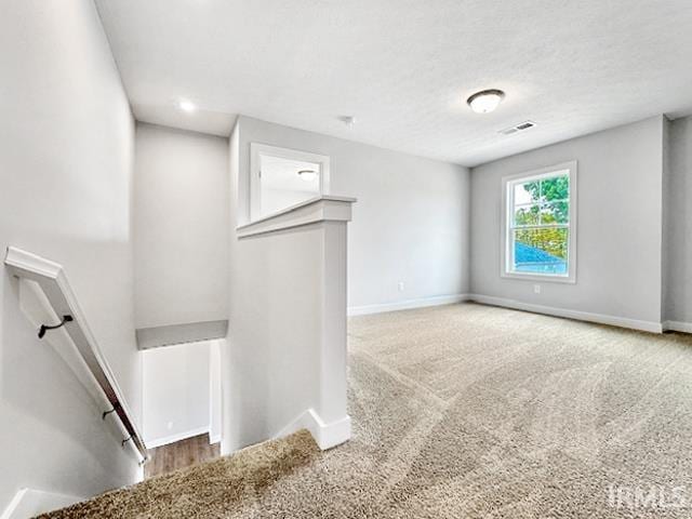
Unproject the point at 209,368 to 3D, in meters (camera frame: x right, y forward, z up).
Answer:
(-2.63, 5.72, -2.09)

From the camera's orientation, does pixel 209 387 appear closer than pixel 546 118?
No

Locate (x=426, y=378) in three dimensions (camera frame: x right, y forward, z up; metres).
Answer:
(0.56, 2.08, -0.84)

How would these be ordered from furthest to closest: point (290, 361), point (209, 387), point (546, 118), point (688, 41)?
point (209, 387) > point (546, 118) > point (688, 41) > point (290, 361)

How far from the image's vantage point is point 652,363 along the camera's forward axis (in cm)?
236

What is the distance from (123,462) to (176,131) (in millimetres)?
3465

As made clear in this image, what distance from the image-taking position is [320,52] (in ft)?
7.50

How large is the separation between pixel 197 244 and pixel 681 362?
4913 mm

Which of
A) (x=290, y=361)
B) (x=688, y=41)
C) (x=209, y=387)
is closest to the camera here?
(x=290, y=361)

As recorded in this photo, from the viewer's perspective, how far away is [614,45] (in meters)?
2.17

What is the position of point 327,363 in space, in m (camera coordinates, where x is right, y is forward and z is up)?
(-0.09, 1.36, -0.48)

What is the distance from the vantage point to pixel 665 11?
1.87 m

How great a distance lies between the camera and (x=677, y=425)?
153cm

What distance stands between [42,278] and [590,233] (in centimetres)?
496

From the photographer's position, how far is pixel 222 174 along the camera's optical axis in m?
3.94

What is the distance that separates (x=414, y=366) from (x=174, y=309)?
3.02 m

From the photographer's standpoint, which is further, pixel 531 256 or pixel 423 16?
pixel 531 256

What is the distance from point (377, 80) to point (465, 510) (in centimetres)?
295

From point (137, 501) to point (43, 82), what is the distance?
5.42 ft

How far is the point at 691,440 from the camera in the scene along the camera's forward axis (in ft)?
4.60

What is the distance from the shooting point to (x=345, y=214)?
1.37 m

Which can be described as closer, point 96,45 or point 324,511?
point 324,511

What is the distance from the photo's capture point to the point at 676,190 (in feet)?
10.8
